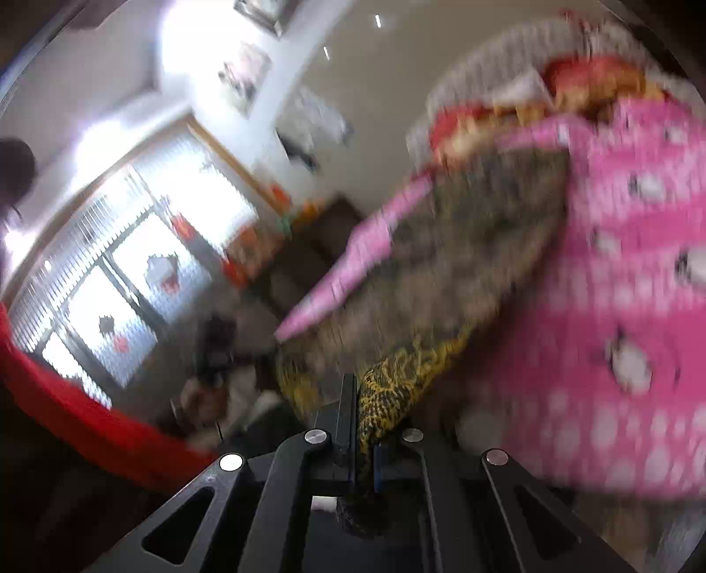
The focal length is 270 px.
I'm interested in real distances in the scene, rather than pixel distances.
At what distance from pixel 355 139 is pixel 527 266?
71.05 inches

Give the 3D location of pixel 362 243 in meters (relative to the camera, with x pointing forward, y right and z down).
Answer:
(0.773, 0.021, -0.201)

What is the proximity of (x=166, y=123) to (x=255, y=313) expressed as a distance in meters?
2.566

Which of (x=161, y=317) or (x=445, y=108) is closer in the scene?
(x=445, y=108)

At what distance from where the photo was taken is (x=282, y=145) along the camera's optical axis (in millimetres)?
1995

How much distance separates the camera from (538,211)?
25.0 cm

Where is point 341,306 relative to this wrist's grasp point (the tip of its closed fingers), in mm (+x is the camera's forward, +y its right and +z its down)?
(413, -29, -49)

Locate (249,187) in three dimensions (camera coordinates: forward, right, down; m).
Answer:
(2.533, -1.126, -1.338)

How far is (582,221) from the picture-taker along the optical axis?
0.205m

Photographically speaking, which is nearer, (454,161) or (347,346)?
(347,346)

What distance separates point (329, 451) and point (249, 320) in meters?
2.678

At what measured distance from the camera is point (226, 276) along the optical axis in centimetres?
243.3

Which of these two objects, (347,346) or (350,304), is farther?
(350,304)

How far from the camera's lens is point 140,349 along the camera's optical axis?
1.905 meters

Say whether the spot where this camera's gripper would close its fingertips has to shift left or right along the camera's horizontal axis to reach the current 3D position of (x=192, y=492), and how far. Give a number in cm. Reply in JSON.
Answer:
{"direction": "left", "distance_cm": 4.6}

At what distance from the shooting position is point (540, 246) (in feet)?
0.707

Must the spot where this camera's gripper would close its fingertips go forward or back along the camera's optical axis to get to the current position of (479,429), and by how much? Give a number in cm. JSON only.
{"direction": "forward", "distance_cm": 2.2}

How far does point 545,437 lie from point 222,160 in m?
3.259

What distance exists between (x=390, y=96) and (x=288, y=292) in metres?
1.826

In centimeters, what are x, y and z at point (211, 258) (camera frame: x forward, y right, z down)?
(235.9, -140.3, -53.6)

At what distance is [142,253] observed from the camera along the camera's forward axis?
198.5 centimetres

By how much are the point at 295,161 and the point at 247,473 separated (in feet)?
8.125

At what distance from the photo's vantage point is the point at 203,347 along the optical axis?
396mm

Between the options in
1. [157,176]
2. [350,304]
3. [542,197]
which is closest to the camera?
[542,197]

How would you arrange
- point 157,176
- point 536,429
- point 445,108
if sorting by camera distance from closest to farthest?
point 536,429
point 445,108
point 157,176

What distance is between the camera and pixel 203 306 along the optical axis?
7.500 feet

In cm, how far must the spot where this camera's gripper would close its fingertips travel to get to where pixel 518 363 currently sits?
11.9
